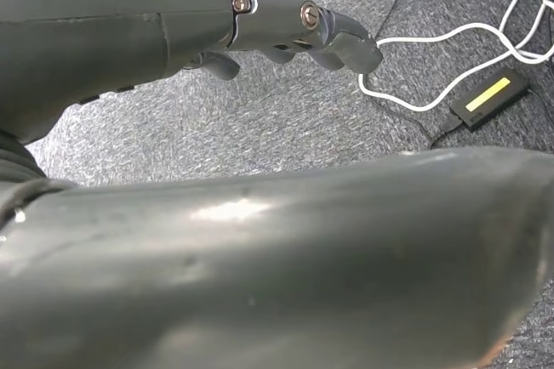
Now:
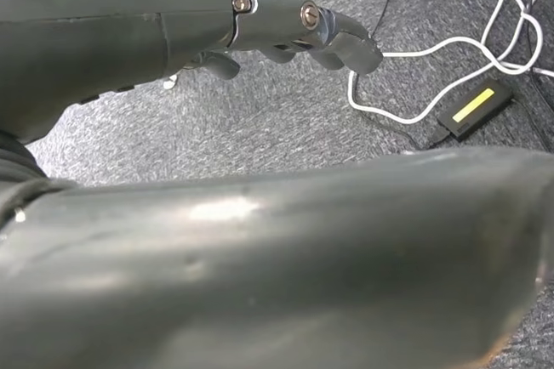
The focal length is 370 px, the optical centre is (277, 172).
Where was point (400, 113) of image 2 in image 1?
[411, 100]
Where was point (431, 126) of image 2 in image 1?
[443, 114]
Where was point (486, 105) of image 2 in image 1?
[501, 95]
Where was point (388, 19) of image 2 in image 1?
[403, 3]
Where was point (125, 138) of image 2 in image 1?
[131, 116]
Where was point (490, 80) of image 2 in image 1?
[506, 69]
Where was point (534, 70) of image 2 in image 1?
[552, 60]
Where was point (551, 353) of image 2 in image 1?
[553, 346]
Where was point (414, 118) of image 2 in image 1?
[426, 106]
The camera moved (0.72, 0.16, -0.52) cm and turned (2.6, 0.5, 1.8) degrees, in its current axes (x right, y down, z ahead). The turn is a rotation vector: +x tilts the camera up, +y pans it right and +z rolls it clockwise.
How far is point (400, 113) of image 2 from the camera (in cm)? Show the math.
Match in image 1: (411, 100)
Lens distortion: small
Corrected for the turn = (411, 100) rotated by (-2.6, -0.5, -1.8) degrees = (404, 113)
Shift in x = 404 - 400 = 4 px, too small to triangulate
Estimated depth ≈ 63.4 cm
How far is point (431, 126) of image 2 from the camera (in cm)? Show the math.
Match in image 1: (443, 114)
Lens distortion: small
Corrected for the turn = (443, 114) rotated by (-2.6, -0.5, -1.8) degrees = (436, 126)
Shift in x = 436 - 431 = 5 px, too small to triangulate
Estimated depth ≈ 59.3 cm
